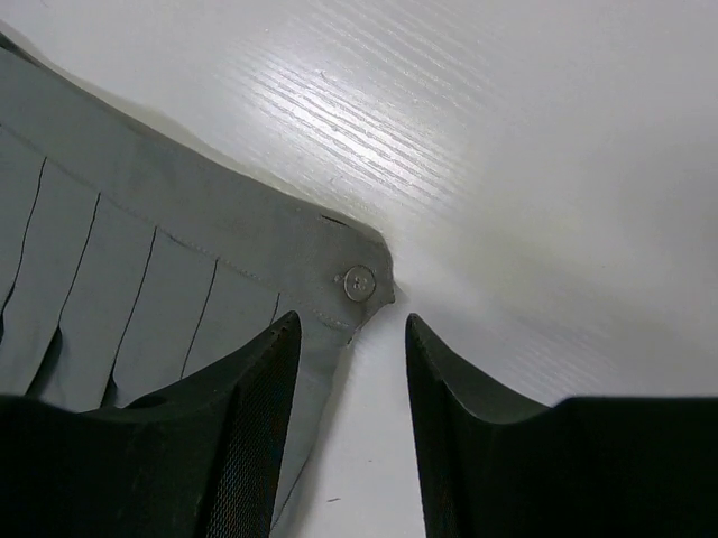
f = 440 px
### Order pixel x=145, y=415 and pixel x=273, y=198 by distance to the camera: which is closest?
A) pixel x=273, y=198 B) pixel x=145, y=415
B) pixel x=145, y=415

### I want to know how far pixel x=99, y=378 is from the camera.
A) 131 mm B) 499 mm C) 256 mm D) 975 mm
C) 256 mm

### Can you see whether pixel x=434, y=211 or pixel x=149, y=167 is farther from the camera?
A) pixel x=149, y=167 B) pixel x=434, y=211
A) pixel x=149, y=167

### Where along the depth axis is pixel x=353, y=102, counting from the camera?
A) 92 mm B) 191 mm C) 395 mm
B) 191 mm

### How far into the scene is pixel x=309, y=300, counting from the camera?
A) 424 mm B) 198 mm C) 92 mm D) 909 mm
B) 198 mm

